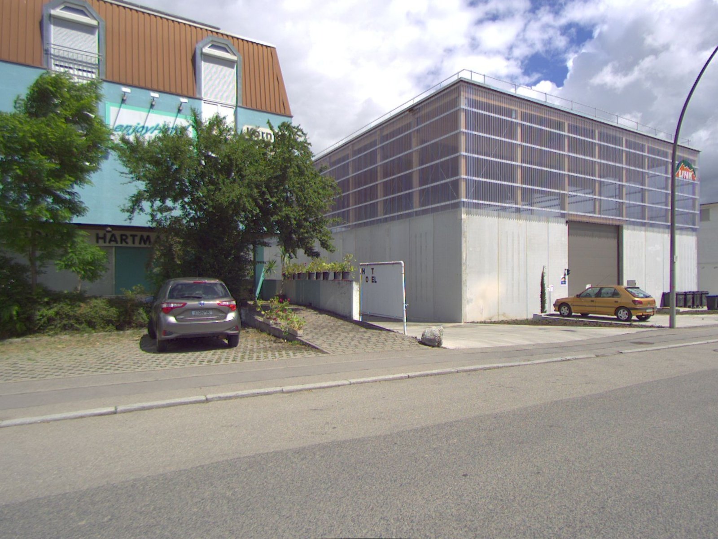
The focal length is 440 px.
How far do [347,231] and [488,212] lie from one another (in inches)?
505

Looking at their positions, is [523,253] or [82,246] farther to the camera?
[523,253]

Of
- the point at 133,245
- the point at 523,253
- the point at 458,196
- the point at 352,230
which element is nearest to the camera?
the point at 133,245

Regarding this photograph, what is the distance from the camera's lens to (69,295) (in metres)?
12.4

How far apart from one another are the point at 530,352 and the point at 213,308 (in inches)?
269

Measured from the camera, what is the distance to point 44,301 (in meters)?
12.2

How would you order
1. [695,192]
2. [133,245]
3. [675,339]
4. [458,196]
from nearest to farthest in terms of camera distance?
[675,339], [133,245], [458,196], [695,192]

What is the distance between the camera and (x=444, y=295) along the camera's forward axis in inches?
976

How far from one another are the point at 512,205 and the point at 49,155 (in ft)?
72.4

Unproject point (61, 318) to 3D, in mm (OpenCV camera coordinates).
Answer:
(-8132, 1283, 12260)

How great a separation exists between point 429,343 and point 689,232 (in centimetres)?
3743

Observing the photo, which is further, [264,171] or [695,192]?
[695,192]

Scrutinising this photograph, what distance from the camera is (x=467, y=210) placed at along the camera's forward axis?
24034 mm

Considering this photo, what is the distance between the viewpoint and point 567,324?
1577cm

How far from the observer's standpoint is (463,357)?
8.62 metres

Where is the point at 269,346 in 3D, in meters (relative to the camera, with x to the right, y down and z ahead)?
(-1.90, 1.57, 9.45)

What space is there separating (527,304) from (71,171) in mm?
23386

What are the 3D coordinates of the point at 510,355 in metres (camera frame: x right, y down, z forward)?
(3.11, 1.70, 8.99)

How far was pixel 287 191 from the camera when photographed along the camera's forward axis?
15267mm

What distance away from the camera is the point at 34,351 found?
870 centimetres

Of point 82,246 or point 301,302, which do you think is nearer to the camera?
point 82,246

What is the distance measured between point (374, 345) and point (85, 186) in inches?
478

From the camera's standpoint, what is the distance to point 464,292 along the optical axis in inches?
941
